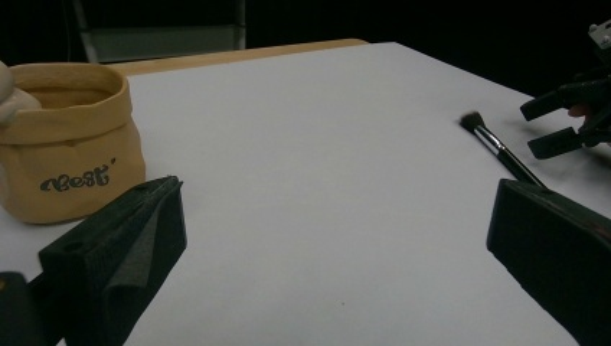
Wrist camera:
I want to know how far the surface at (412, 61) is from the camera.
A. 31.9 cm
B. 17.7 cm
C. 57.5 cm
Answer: C
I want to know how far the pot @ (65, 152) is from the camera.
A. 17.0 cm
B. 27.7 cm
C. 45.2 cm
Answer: A
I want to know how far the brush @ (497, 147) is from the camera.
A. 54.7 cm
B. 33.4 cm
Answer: B
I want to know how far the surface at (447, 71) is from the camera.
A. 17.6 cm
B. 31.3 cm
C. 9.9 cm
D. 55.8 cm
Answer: D
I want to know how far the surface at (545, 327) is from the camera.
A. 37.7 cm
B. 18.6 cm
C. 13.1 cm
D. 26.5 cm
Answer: B
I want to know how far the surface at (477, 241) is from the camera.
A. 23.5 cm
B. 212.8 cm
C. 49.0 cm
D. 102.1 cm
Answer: A
